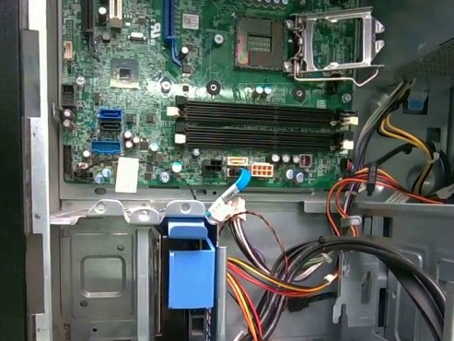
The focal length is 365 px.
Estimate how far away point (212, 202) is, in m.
0.311
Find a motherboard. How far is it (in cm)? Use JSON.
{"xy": [207, 83], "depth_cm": 29.5}
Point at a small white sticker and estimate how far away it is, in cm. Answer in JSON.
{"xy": [126, 174], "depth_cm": 23.4}
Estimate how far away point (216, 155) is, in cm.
30.1
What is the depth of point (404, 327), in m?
0.313
